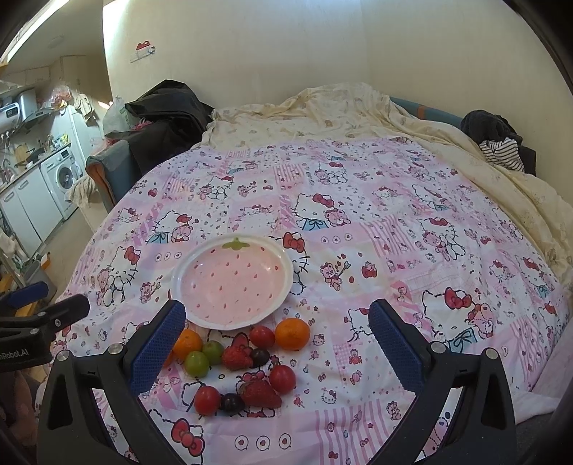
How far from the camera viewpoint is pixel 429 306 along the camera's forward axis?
26.6 cm

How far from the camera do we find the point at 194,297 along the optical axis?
325mm

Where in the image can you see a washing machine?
(65,175)

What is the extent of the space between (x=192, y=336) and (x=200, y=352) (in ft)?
0.09

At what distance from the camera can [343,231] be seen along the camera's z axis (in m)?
0.41

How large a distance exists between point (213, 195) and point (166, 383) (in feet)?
1.54

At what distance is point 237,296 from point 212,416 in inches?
7.64

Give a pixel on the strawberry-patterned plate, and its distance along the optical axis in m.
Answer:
[232, 279], 0.360 m

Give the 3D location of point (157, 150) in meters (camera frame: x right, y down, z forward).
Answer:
(-0.554, -0.362, 0.794)

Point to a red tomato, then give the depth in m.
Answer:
(262, 337), 0.252 m

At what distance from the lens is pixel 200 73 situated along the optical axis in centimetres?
123.4

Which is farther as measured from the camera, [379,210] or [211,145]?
[211,145]

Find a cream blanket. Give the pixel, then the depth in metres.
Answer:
[340,110], 1.264 metres

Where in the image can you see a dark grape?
(260, 357)

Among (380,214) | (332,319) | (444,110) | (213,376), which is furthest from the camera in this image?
(444,110)

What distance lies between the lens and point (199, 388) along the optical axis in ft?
0.61

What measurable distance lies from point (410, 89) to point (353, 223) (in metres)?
1.32

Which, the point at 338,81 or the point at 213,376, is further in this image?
the point at 338,81

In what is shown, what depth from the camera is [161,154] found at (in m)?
0.85

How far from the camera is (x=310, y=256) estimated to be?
14.70 inches

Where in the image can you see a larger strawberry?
(260, 393)

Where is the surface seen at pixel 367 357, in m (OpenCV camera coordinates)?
(0.099, 0.148, 0.222)

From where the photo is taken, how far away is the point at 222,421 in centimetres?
16.6
